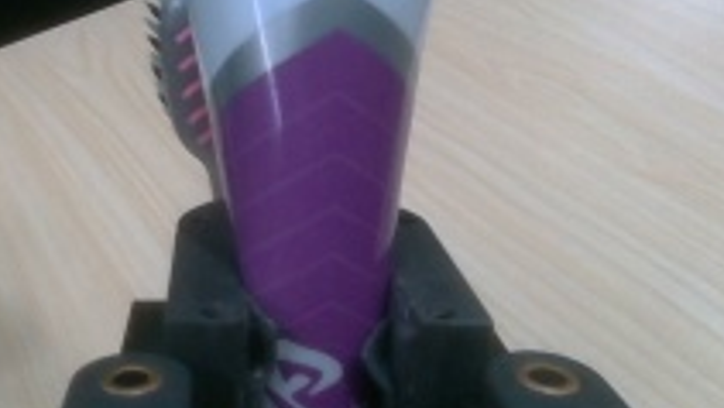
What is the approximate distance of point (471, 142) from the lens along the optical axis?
39.2 centimetres

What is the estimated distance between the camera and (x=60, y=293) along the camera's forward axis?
0.320 meters

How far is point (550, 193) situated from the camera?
361 mm

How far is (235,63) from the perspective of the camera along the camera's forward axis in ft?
0.243

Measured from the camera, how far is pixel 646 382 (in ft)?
0.938

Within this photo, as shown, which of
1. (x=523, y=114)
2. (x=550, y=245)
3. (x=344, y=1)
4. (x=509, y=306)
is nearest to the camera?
(x=344, y=1)

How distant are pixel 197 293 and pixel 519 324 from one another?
0.244 meters

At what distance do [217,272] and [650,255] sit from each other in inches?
11.15

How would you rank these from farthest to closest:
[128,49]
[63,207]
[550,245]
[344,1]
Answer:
[128,49]
[63,207]
[550,245]
[344,1]

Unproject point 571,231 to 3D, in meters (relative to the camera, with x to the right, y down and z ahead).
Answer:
(0.088, 0.012, 0.343)

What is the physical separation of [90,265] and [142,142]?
0.094m

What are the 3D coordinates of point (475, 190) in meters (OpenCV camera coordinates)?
(0.051, -0.006, 0.365)

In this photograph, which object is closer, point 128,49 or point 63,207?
point 63,207

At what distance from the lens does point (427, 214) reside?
0.352 m

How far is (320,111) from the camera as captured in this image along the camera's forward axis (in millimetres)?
75

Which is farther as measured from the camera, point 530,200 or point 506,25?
point 506,25

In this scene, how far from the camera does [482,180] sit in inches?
14.53

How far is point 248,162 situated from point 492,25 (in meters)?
0.423

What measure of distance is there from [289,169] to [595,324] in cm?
25.3

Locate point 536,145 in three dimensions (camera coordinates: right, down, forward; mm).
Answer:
(83, -29, 389)

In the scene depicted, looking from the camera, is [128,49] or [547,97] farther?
[128,49]

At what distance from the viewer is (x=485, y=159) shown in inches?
14.99

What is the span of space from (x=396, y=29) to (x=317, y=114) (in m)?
0.012
